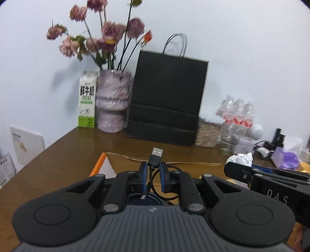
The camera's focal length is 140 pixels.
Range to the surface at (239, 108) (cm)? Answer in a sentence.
The surface at (239, 108) has a depth from the camera of 60 centimeters.
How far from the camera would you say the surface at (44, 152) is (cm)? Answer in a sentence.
The camera is separated from the surface at (44, 152) by 34 centimeters.
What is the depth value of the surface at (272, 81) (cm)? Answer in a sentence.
The z-distance from the camera to the surface at (272, 81) is 55 centimeters.
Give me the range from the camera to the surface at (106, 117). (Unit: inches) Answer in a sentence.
The surface at (106, 117) is at a depth of 22 inches.
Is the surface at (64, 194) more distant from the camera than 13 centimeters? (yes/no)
No.
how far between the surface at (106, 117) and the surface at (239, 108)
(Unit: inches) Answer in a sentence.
The Euclidean distance from the surface at (106, 117) to the surface at (239, 108) measures 23 inches.
